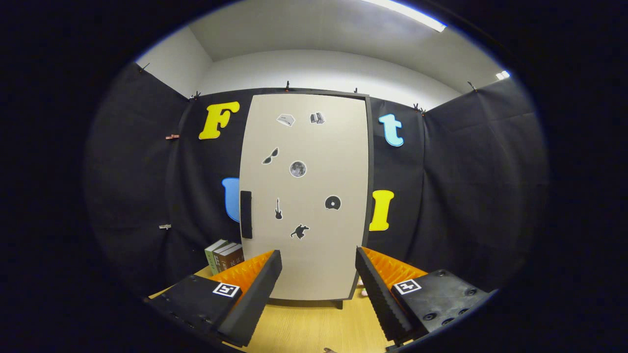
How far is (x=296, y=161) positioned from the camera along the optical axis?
366 millimetres

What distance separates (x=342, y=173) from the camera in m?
0.377

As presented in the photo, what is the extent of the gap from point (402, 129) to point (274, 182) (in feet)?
3.169

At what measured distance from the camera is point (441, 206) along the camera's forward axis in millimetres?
808

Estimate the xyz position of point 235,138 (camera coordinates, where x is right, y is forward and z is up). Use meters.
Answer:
(-0.479, 0.822, 0.301)

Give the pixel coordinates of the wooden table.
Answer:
[314, 328]

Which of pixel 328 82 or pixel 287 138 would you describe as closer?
pixel 287 138

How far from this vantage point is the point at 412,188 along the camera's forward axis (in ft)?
3.044

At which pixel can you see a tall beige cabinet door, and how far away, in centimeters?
(314, 147), 37.2 centimeters

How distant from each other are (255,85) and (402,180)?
4.078ft

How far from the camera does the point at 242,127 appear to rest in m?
0.822

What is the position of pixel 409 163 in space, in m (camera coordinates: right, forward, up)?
(0.606, 0.929, 0.150)

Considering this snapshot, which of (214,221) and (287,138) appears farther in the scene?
(214,221)

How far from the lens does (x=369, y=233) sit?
0.903m

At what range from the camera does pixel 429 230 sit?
2.798ft

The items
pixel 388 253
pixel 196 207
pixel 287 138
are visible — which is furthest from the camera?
pixel 388 253

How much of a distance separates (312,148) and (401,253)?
1065 mm

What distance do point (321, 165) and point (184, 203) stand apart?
984 mm

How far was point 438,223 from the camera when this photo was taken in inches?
31.74
